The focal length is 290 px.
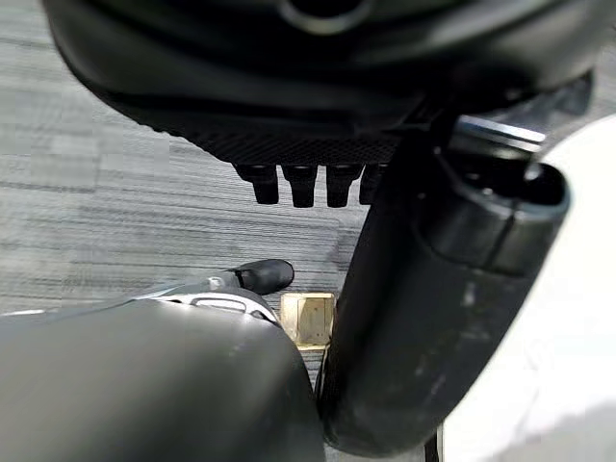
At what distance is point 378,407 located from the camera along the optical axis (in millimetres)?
71

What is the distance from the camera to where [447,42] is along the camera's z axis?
4.2cm

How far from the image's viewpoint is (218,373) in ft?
0.37

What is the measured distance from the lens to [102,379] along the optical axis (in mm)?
105

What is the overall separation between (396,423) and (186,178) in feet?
2.11

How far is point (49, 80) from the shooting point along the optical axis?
1.933 feet

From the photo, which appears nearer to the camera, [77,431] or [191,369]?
[77,431]

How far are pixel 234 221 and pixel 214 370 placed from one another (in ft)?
1.74

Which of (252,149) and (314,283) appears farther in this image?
(314,283)

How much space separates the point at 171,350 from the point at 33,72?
0.81 meters

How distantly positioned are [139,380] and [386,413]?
90mm

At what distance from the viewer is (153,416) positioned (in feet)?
0.33

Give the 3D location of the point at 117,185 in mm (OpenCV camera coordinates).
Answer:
(-407, -113, 581)

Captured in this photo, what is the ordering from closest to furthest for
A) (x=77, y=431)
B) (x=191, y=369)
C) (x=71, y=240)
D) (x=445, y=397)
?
(x=445, y=397), (x=77, y=431), (x=191, y=369), (x=71, y=240)

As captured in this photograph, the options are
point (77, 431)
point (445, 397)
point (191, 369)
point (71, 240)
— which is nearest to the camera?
point (445, 397)

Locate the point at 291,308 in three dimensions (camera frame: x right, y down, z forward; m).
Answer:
(-0.066, 0.139, 0.609)

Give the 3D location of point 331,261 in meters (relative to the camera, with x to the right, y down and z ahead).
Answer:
(0.020, 0.043, 0.645)

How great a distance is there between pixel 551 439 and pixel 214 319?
37.0 centimetres

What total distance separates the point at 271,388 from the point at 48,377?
0.08 meters

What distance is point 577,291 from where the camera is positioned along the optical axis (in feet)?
1.10

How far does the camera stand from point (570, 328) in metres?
0.33

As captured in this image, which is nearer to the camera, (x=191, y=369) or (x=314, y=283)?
(x=191, y=369)

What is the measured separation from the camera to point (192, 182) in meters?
0.61
